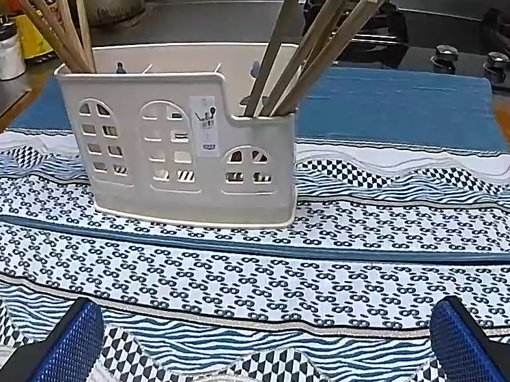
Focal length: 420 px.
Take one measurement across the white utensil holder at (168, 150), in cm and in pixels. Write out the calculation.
Physical span ~ 15.5 cm
Edges: (174, 43), (177, 223)
Span in the image = sqrt((177 - 174)**2 + (223 - 43)**2) = 180 px
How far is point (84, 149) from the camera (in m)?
0.340
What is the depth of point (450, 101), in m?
0.508
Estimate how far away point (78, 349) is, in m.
0.091
